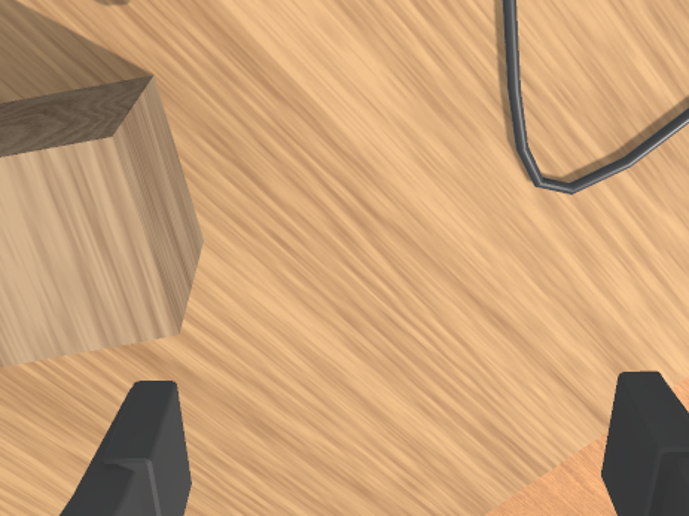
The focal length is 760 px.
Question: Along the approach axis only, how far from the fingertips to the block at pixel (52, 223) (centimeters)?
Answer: The block at pixel (52, 223) is 5.3 cm ahead.

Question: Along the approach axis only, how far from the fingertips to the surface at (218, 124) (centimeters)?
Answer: The surface at (218, 124) is 10.5 cm ahead.

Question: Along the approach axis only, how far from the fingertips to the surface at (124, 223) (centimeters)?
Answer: The surface at (124, 223) is 5.3 cm ahead.

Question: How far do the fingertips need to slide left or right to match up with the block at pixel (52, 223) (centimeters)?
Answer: 7.3 cm to the left, roughly.

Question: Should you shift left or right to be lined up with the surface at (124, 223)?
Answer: Left, no doubt.

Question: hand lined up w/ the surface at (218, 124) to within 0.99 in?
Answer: No.

